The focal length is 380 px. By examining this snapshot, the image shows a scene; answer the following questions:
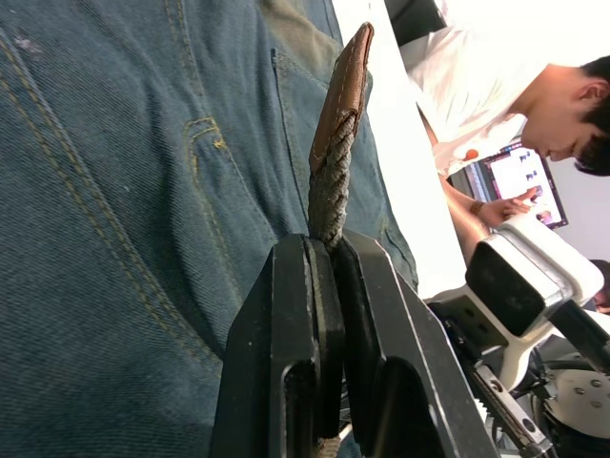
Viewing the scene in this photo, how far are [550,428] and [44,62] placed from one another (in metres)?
0.300

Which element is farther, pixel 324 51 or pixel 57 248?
pixel 324 51

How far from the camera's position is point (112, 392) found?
0.110 meters

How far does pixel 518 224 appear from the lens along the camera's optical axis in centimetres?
17.4

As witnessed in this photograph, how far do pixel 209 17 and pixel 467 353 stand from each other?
0.801 feet

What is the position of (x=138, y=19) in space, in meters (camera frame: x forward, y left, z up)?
(0.168, 0.075, 0.094)

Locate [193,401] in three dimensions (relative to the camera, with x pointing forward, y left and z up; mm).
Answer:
(126, 38, -59)

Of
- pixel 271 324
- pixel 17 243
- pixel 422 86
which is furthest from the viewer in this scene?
pixel 422 86

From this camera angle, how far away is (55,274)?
0.349 feet

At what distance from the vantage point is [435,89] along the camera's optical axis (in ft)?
2.803

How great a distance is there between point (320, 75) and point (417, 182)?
0.292 metres

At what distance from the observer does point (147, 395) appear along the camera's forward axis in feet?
0.380

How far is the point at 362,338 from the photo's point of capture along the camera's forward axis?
0.201 feet

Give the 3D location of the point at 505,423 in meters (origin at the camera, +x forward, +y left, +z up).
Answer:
(0.192, -0.105, -0.102)

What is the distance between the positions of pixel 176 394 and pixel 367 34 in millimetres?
121

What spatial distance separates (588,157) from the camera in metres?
0.869

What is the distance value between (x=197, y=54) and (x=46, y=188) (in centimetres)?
12.2

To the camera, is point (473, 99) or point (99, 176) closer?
point (99, 176)

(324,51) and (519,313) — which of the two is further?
(324,51)

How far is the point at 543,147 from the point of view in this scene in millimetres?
923

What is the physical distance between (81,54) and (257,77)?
131 millimetres

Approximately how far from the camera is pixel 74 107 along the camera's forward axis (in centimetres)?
12.5

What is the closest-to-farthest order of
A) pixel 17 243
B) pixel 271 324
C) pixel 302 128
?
1. pixel 271 324
2. pixel 17 243
3. pixel 302 128
